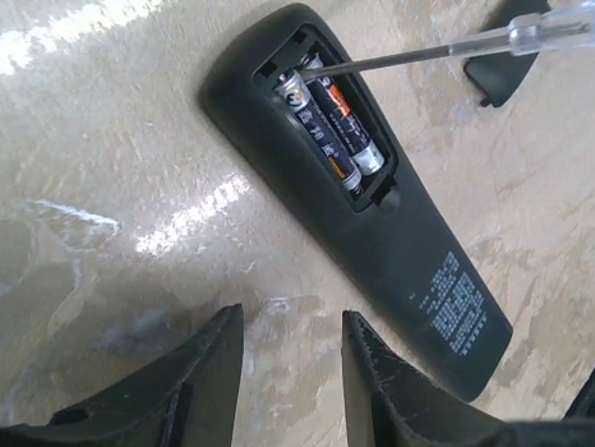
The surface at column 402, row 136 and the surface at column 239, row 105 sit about 82 mm from each other.
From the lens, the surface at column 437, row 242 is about 192 mm away.
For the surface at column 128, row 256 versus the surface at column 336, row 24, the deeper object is the surface at column 336, row 24.
